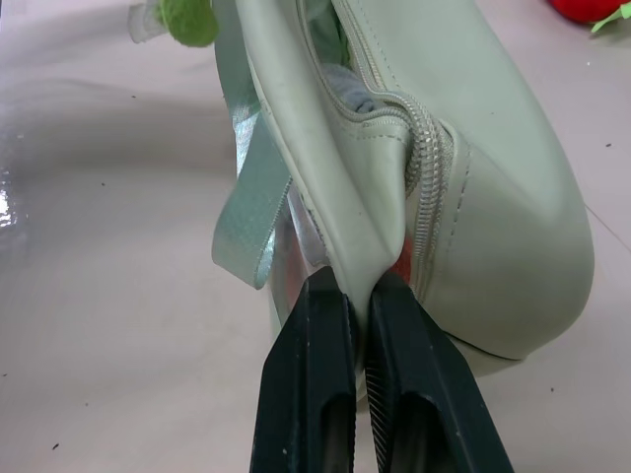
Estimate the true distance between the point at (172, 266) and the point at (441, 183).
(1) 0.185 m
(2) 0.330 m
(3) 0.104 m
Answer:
1
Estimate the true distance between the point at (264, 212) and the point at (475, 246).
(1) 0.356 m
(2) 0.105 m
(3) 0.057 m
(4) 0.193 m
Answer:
3
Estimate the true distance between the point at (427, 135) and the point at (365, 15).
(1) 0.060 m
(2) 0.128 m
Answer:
1
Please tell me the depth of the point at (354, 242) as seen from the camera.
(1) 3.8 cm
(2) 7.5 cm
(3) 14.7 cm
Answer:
2
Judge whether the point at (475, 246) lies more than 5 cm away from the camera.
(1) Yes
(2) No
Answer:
1
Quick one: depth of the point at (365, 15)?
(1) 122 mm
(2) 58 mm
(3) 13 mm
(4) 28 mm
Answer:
1
